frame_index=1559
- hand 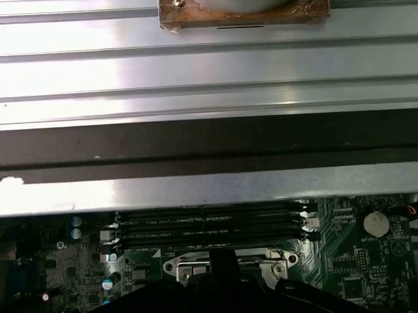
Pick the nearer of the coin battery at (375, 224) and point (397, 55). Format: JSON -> {"result": "coin battery at (375, 224)"}
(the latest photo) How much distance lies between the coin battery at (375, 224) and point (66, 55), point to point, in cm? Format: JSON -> {"result_cm": 30.0}
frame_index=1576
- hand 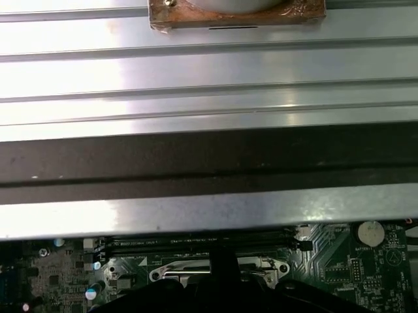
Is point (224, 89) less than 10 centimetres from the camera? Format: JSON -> {"result": false}
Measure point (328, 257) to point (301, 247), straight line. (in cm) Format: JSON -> {"result_cm": 3.1}
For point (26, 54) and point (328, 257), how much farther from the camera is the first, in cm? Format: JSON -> {"result_cm": 3.7}
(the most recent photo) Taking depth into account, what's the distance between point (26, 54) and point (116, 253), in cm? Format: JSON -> {"result_cm": 19.3}
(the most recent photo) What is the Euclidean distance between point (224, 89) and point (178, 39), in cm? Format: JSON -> {"result_cm": 6.1}
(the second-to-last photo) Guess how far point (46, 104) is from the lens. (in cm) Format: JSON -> {"result_cm": 23.4}
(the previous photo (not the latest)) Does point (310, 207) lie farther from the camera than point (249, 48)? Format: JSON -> {"result": false}
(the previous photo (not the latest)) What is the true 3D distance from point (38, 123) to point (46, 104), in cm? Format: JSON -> {"result_cm": 1.9}
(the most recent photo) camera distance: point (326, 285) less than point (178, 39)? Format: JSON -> {"result": true}
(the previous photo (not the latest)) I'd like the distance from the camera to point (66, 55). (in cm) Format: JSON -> {"result_cm": 23.7}
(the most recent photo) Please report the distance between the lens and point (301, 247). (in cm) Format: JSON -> {"result_cm": 17.9}
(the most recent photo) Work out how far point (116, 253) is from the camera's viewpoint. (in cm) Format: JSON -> {"result_cm": 19.0}
